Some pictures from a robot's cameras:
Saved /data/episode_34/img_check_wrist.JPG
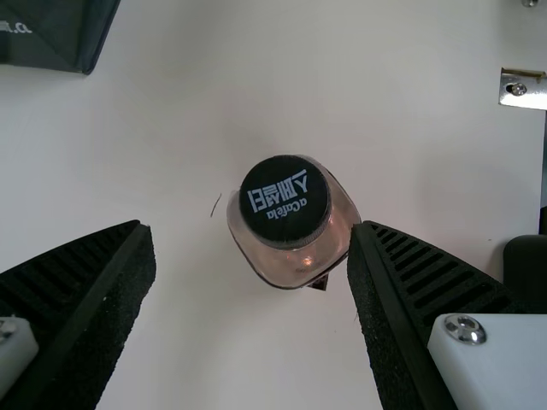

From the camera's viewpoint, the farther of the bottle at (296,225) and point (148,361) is point (148,361).
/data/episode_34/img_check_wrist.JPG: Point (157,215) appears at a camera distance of 32.2 centimeters.
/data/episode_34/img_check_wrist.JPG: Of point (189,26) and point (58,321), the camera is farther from point (189,26).
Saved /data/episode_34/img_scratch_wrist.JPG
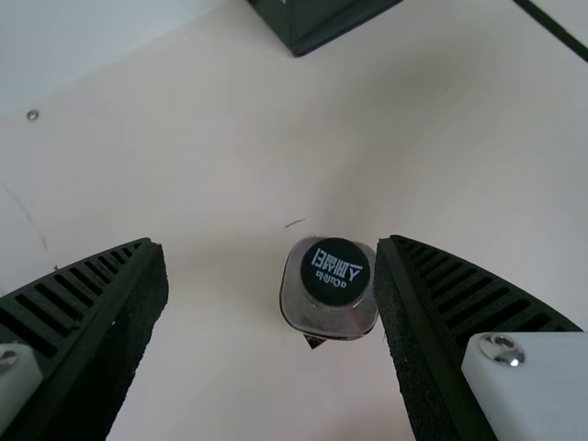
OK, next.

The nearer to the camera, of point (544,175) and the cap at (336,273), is the cap at (336,273).
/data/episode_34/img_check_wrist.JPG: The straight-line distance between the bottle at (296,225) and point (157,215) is 22.6 centimeters.
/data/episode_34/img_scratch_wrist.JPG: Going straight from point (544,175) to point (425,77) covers 17.4 centimeters.
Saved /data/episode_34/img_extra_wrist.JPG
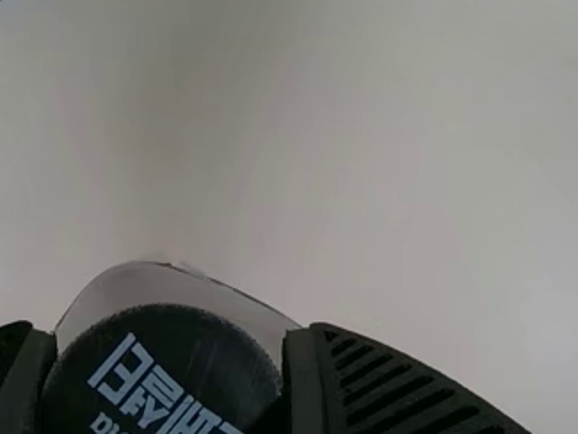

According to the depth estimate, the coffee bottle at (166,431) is 10.0 centimeters from the camera.
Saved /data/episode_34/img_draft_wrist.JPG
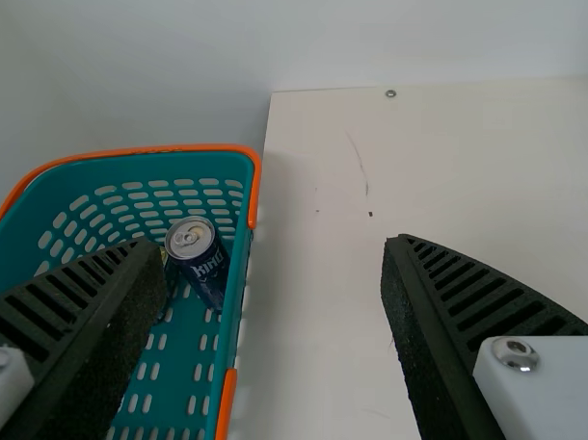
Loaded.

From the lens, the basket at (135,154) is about 45.5 centimeters away.
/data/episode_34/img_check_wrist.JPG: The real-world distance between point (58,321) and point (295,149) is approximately 26.8 centimeters.
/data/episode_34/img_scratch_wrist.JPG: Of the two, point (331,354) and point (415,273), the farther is point (331,354).
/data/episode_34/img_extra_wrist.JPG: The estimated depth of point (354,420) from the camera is 9.8 centimeters.
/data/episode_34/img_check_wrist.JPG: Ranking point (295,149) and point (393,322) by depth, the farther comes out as point (295,149).
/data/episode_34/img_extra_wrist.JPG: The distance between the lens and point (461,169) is 38.8 centimeters.
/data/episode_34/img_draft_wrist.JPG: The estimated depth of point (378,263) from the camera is 37.5 centimeters.
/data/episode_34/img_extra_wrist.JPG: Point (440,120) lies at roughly 39.9 centimeters from the camera.
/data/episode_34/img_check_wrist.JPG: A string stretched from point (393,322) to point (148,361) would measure 28.0 centimeters.
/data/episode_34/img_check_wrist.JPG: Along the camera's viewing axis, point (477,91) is 31.3 centimeters out.
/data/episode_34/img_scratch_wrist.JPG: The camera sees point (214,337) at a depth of 34.6 centimeters.
